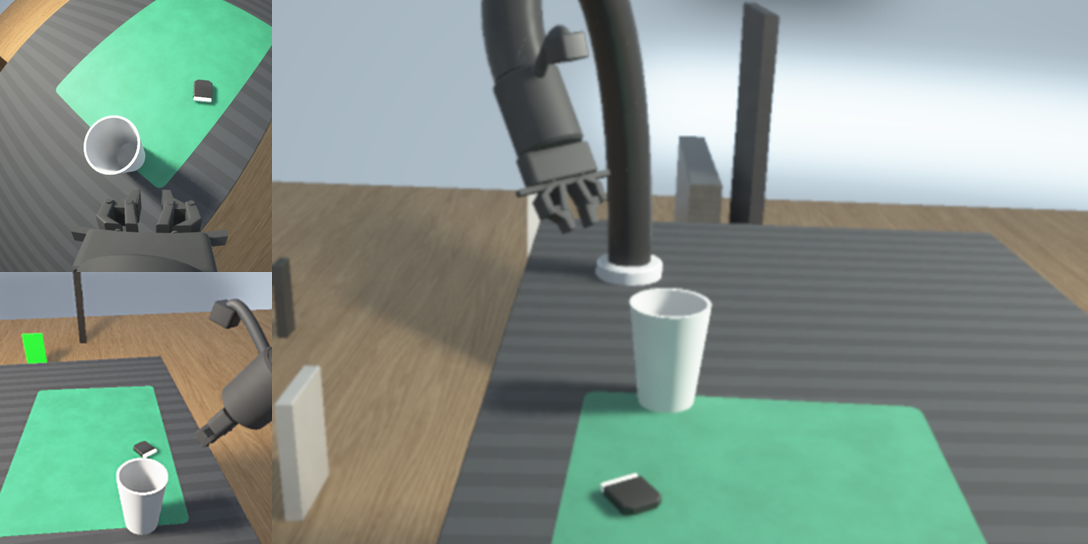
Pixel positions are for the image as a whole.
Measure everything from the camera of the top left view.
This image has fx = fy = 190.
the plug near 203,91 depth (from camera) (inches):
13.3
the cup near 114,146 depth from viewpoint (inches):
13.1
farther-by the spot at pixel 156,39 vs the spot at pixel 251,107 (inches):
3.5
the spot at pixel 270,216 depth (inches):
38.0
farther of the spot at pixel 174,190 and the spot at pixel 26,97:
spot at pixel 26,97
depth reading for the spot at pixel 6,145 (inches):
17.0
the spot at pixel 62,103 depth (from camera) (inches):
16.4
